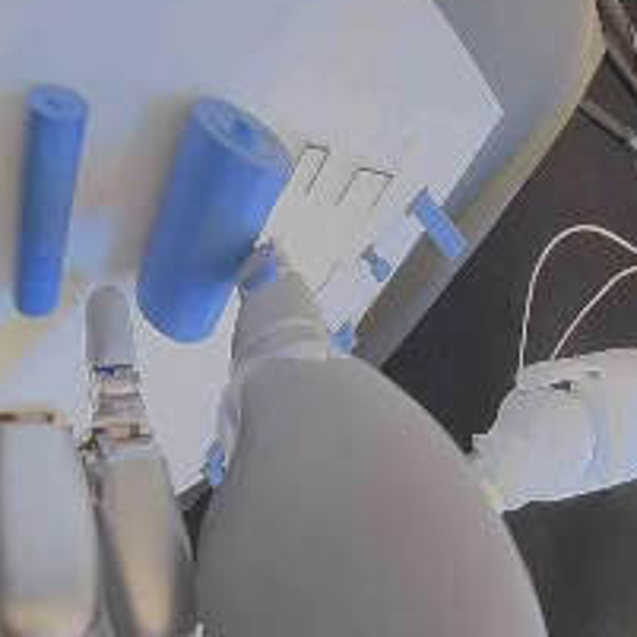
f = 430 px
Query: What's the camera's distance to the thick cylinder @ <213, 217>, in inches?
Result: 4.6 inches.
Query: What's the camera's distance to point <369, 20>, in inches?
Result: 6.1 inches.
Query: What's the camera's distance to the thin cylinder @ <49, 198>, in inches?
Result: 3.3 inches.
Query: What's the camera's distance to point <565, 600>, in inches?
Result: 34.5 inches.
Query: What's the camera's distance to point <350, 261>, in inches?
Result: 11.5 inches.
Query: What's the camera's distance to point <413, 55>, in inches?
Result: 7.6 inches.
